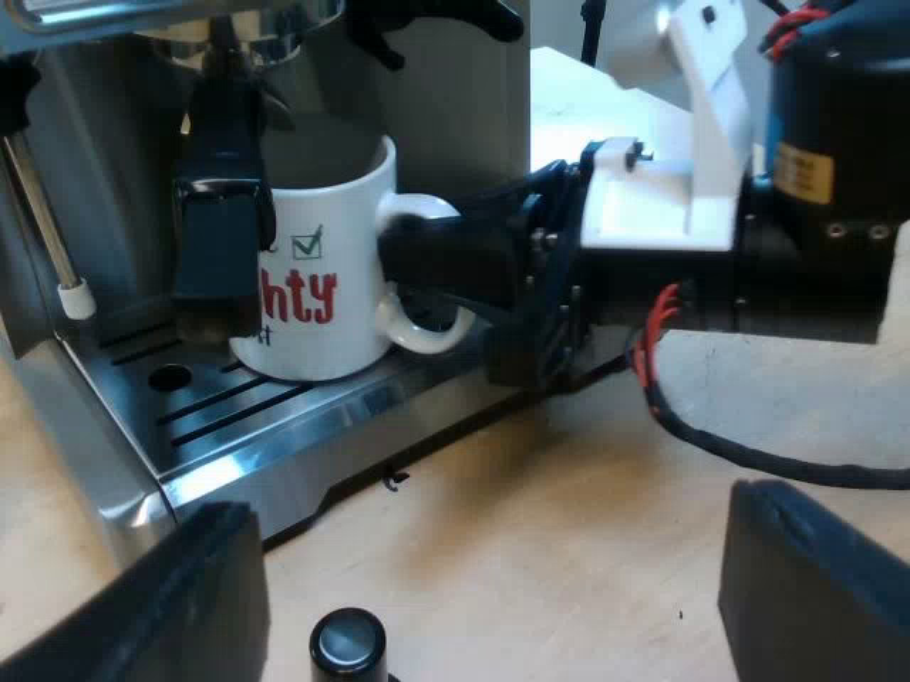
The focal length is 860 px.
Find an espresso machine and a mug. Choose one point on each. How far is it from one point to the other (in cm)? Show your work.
Espresso machine: pixel (162, 426), depth ≈ 36.0 cm
Mug: pixel (333, 316), depth ≈ 36.5 cm
Difference across the image ≈ 8.4 cm
Depth difference = 36.5 - 36.0 = 0.5 cm
Distance = sqrt(difference across the image^2 + depth difference^2) = sqrt(8.4^2 + 0.5^2) = 8.4 cm
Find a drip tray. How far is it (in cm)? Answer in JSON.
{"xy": [219, 432], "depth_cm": 35.9}
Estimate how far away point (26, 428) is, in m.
0.431
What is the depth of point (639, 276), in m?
0.304
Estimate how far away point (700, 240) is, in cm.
29.1
